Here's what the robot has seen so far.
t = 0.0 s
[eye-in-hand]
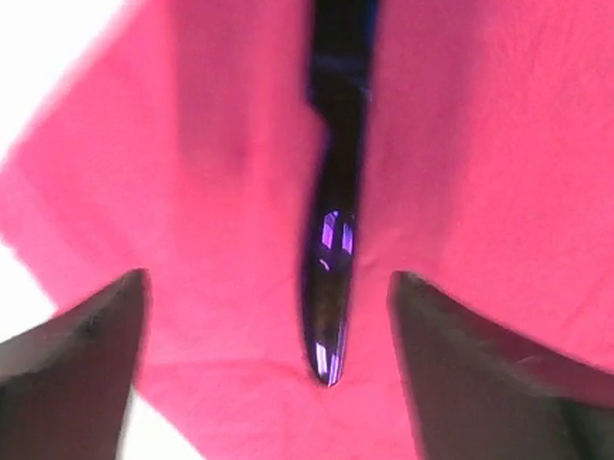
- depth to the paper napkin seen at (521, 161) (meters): 0.155
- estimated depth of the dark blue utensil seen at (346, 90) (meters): 0.152
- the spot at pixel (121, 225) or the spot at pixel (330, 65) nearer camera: spot at pixel (330, 65)
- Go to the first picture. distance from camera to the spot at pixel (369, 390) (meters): 0.199
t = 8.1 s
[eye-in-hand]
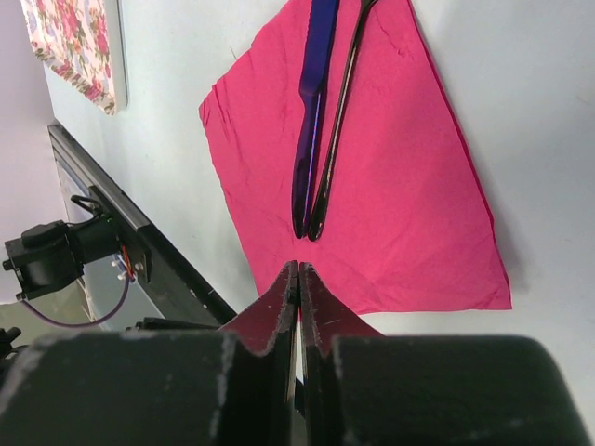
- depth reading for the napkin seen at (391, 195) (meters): 0.207
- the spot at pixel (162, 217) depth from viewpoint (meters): 0.456
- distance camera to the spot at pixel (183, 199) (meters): 0.396
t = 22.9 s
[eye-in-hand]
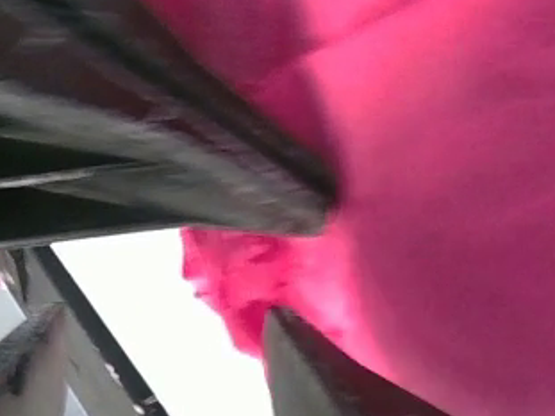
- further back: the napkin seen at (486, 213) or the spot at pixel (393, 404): napkin seen at (486, 213)
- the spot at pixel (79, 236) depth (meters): 0.142
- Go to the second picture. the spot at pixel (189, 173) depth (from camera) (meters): 0.369
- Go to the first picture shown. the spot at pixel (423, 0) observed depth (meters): 0.140
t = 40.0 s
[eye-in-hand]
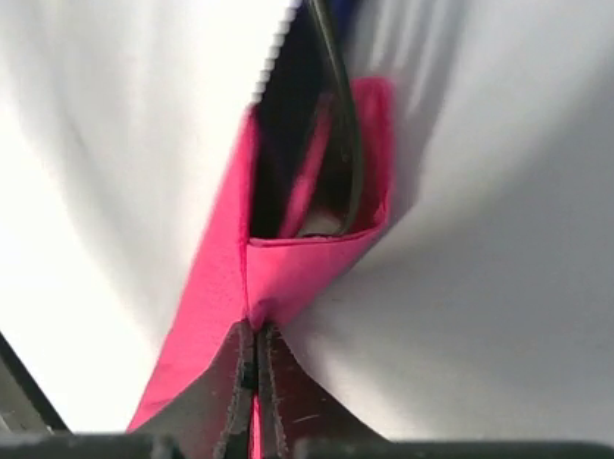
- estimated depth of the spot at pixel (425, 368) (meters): 0.131
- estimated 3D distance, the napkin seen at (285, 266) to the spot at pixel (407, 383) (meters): 0.040
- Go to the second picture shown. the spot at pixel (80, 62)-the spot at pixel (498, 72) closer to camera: spot at pixel (498, 72)
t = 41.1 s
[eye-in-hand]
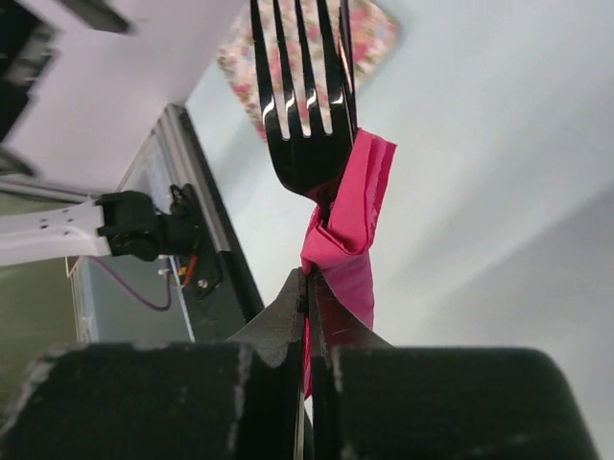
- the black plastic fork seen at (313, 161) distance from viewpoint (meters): 0.129
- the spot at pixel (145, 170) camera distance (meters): 0.779
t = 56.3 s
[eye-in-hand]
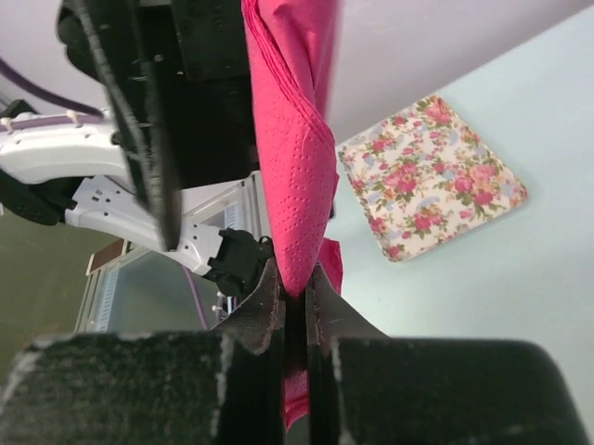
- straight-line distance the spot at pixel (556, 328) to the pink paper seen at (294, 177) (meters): 0.435
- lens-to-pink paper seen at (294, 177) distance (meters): 0.096
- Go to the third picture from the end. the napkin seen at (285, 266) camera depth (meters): 0.137
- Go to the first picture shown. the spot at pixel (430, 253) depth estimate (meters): 0.173
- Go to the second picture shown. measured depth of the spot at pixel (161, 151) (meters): 0.398
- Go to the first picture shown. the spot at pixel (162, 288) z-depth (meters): 0.190
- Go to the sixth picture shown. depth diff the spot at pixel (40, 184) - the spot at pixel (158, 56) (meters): 0.252
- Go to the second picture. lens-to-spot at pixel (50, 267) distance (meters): 0.480
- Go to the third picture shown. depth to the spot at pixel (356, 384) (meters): 0.100
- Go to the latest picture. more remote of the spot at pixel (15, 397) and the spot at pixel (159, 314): spot at pixel (159, 314)
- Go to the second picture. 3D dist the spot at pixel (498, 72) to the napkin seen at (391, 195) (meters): 0.080
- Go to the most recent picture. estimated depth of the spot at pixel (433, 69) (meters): 0.709
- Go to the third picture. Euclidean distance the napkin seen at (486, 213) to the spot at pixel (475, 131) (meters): 0.014
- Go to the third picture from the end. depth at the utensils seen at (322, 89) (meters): 0.119
